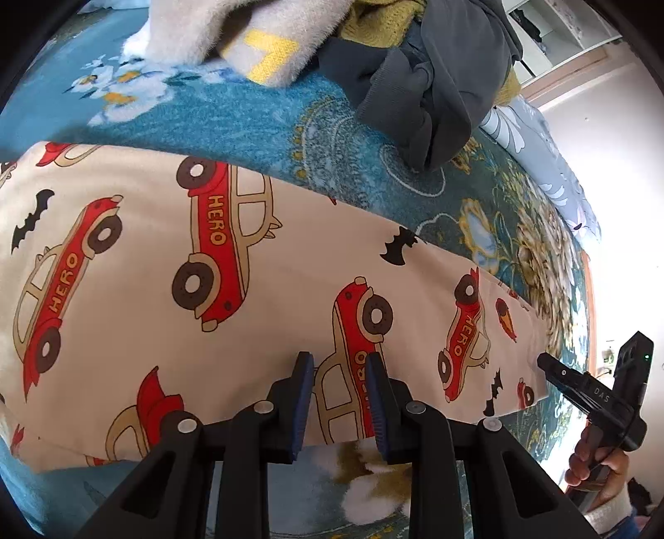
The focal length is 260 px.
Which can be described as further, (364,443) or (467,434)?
(364,443)

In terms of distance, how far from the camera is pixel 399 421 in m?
0.071

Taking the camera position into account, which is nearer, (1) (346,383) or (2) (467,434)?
(2) (467,434)

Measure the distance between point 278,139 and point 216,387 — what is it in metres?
0.156

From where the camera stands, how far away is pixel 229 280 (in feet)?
0.365

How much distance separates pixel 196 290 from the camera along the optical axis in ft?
0.340

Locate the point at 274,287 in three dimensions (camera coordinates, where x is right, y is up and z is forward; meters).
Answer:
(-0.029, -0.002, 0.120)

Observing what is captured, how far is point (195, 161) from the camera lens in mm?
118

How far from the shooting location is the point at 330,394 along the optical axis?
0.385 ft

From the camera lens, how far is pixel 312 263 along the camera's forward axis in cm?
13.1

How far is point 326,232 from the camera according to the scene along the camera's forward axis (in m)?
0.140

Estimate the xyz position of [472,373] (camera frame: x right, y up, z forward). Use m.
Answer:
(0.105, -0.069, 0.166)

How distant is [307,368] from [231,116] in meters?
0.169

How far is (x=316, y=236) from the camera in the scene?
0.449 ft

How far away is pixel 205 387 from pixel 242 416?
38 mm

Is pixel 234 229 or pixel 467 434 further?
pixel 234 229

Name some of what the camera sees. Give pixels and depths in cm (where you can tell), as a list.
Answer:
- dark grey garment (439,83)
- pale wall (623,174)
- teal blanket (265,111): 15.1 cm

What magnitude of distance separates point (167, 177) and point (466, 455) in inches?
7.23
